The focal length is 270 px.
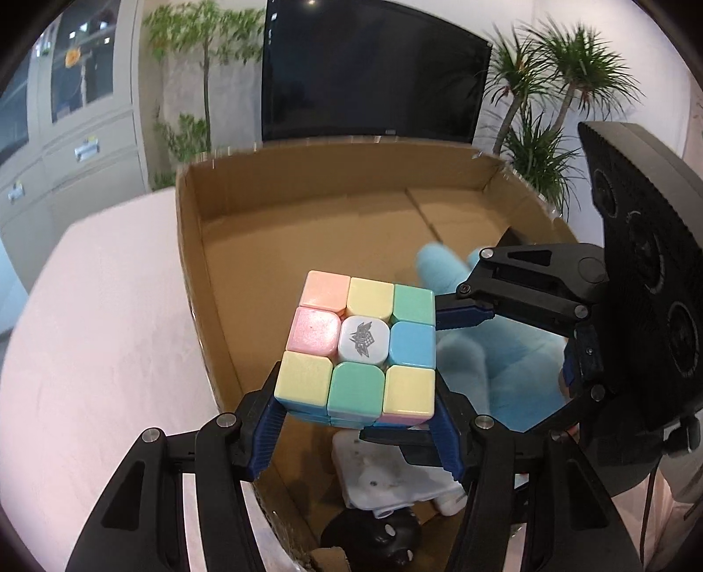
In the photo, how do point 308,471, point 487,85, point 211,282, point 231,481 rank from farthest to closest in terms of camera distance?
1. point 487,85
2. point 211,282
3. point 308,471
4. point 231,481

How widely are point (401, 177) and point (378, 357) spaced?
280 mm

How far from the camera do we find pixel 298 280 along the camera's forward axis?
0.23 m

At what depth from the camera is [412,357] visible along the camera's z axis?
0.10 m

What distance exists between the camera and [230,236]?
0.24 meters

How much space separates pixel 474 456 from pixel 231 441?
7.3cm

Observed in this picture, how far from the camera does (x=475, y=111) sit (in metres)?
1.04

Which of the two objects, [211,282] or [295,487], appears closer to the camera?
[295,487]

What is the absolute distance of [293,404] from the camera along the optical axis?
0.09 m

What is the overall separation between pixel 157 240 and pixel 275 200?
0.997ft

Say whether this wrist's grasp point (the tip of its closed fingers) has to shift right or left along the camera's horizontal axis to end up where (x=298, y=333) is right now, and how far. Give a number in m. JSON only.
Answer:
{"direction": "left", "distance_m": 0.020}

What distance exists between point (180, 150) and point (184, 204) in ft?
3.35

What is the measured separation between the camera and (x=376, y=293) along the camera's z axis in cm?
11.4

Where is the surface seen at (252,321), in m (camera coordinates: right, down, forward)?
(-0.079, 0.020, 0.206)

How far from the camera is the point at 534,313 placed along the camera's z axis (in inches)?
4.21

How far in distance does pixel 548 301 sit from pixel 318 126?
1.02 meters

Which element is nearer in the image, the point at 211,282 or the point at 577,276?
the point at 577,276

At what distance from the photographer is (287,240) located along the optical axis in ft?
0.82

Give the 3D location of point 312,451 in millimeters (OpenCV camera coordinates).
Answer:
(-28, 110, 169)

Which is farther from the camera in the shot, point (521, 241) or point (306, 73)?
point (306, 73)

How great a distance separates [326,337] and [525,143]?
60.69 inches

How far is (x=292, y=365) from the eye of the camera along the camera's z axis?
0.09 metres

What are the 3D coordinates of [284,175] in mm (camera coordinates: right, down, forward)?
(-65, -117, 238)

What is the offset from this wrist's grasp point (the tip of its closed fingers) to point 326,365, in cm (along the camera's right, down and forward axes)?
(-0.9, -1.0, -3.7)

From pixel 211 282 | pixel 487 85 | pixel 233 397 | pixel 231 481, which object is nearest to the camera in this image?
pixel 231 481

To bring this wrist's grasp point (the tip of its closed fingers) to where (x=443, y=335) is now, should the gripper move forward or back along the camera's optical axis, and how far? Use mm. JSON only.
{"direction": "forward", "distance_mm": 45}

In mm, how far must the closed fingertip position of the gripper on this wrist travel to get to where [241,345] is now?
106
